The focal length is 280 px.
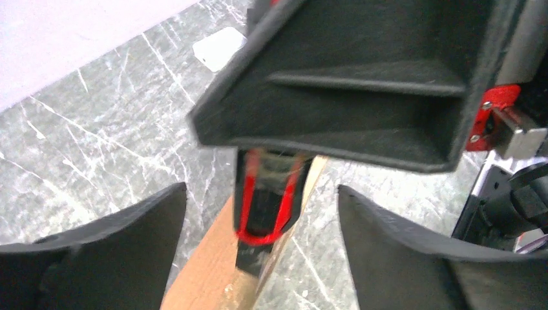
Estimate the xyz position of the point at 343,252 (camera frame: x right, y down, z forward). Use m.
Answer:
(0.102, 0.140, 0.406)

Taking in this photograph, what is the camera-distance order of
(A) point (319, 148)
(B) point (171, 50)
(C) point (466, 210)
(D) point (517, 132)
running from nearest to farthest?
(D) point (517, 132) → (A) point (319, 148) → (C) point (466, 210) → (B) point (171, 50)

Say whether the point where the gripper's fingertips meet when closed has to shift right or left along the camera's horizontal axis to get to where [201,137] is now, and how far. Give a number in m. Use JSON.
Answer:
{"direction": "left", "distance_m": 0.018}

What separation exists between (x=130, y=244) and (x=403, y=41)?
101 mm

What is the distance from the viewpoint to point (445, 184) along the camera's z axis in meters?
0.478

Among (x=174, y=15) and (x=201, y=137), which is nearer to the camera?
(x=201, y=137)

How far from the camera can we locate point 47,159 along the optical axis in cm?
43.5

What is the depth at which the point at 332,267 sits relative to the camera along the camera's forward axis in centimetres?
39.4

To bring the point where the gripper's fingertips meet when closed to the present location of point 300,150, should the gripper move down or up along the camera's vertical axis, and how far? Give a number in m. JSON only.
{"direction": "up", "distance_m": 0.019}

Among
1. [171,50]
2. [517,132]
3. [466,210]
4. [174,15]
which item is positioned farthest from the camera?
[174,15]

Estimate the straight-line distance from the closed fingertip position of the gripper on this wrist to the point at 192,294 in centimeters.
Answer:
11.1

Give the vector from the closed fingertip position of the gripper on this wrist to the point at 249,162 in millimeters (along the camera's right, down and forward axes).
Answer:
(-4, -15, -34)

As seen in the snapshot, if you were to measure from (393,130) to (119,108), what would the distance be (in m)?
0.521

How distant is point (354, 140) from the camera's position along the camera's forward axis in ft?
0.275

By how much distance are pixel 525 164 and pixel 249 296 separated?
553 mm

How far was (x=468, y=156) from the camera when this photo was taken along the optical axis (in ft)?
1.685

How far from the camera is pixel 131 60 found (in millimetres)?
554

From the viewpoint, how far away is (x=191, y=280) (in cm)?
20.7

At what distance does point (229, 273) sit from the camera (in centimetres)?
20.9

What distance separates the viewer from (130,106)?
49.9cm

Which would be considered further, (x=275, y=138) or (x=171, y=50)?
(x=171, y=50)

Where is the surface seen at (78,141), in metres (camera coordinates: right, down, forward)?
(-0.321, -0.025, 0.455)

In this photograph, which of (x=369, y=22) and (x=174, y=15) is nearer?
(x=369, y=22)

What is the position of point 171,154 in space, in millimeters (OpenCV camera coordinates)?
(-168, -4, 459)

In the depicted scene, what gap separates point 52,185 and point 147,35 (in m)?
0.357

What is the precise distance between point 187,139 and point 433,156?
445 mm

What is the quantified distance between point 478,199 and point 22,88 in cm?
80.3
